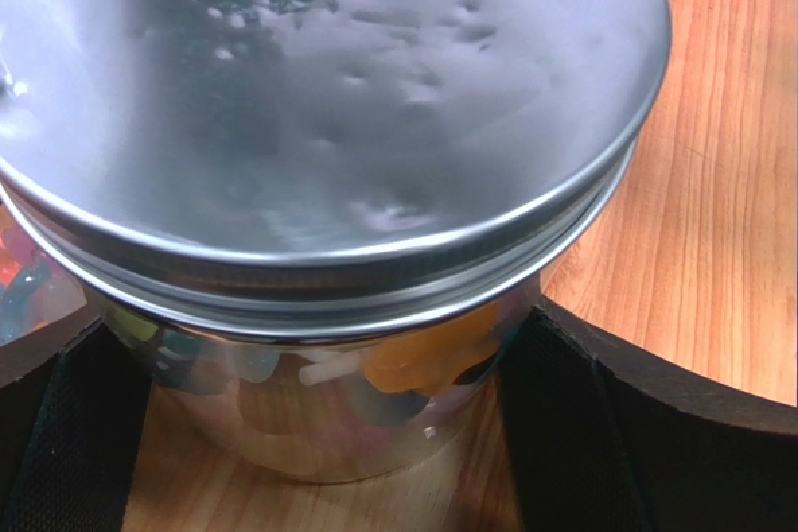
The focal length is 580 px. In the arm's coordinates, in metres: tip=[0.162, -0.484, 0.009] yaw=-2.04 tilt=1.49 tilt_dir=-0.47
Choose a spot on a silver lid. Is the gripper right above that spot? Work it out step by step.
Silver lid: pixel (303, 86)
Spot straight below the gripper: (326, 285)
Offset right in the image ≈ 0.003 m
Offset up in the image ≈ -0.028 m (measured in the arm's xy plane; from this camera angle, the point appears above the landing spot)
Image right, in the arm's axes = (cos(yaw), sin(yaw)) = (cos(-2.04), sin(-2.04)) = (-0.452, -0.892)
Image up, in the arm's axes = (-sin(yaw), cos(yaw)) = (0.892, -0.452)
Move = offset right · image right + offset up · image up = 0.003 · (-0.452, -0.892) + (-0.028) · (0.892, -0.452) = (-0.026, 0.010) m
New position = tip + move = (0.162, -0.484) + (-0.026, 0.010) = (0.136, -0.474) m
Distance to move = √((-0.026)² + 0.010²) = 0.028 m
Lined up (within 0.02 m)? 0.028 ≥ 0.02, so no
